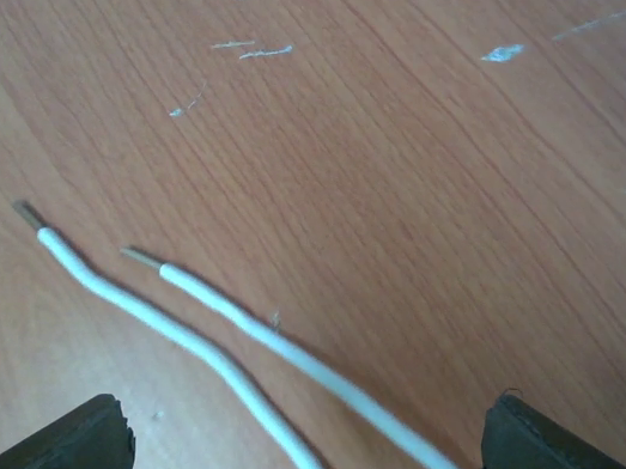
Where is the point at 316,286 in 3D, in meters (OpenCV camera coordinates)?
(0.001, 0.018, 0.157)

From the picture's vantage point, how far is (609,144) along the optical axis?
0.152 metres

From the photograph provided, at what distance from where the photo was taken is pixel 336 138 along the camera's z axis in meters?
0.168

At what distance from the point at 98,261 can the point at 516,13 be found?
17.4 centimetres

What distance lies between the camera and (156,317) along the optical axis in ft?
0.533

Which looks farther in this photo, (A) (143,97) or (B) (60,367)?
(A) (143,97)

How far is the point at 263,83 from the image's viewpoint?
178 mm

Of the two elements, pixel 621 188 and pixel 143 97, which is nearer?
pixel 621 188

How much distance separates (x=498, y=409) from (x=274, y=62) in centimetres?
14.4

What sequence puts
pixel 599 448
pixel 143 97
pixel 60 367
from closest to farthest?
pixel 599 448 → pixel 60 367 → pixel 143 97

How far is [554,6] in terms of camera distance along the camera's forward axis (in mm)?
166

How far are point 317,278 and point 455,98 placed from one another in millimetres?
78

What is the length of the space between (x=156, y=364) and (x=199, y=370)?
0.016 meters

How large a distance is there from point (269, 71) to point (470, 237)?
0.313 ft

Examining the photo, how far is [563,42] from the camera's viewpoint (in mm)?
162

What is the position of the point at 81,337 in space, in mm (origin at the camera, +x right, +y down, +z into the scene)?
(-84, 38, 166)

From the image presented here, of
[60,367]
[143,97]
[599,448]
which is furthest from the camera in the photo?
[143,97]

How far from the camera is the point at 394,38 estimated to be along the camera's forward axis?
173 millimetres

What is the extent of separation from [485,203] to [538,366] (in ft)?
0.173

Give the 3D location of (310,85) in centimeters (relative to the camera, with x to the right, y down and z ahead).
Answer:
(-0.1, -5.5, 17.4)

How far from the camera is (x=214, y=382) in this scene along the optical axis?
15.5 cm

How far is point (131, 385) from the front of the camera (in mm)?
159

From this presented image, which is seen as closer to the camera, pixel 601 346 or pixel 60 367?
pixel 601 346
